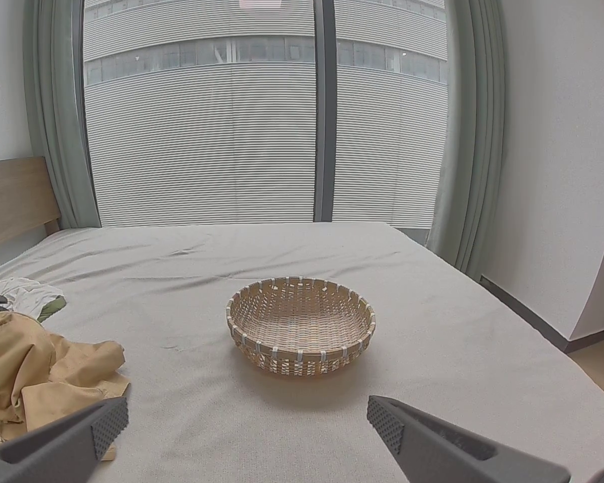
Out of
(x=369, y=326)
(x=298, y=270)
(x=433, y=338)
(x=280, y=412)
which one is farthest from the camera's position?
(x=298, y=270)

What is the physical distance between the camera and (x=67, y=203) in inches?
44.79

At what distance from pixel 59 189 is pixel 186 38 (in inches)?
44.68

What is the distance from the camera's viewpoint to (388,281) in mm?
788

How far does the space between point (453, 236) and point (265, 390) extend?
1.501 metres

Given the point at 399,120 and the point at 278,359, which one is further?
the point at 399,120

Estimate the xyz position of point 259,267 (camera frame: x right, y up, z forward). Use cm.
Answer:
(-13.5, -8.2, 82.5)

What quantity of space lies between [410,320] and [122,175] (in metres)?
1.582

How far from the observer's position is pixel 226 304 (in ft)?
1.998

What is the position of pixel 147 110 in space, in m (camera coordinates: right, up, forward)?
(-0.828, 0.769, 1.229)

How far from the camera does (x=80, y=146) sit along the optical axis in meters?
1.086

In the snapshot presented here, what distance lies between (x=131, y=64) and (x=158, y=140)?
1.647ft

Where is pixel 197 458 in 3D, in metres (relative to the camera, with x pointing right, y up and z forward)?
(-0.121, -0.276, 0.246)

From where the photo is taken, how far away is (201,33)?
1.170m

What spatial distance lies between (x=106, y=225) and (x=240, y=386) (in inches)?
59.39

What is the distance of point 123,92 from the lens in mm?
1167

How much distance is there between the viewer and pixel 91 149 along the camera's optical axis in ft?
3.951

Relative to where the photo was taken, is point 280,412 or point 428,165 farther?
point 428,165

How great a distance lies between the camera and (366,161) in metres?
1.427

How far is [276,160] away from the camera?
1.462 meters

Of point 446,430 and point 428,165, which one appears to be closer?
point 446,430

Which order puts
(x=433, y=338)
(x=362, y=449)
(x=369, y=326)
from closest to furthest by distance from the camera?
(x=362, y=449) < (x=369, y=326) < (x=433, y=338)

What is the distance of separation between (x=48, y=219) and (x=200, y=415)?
5.097 ft
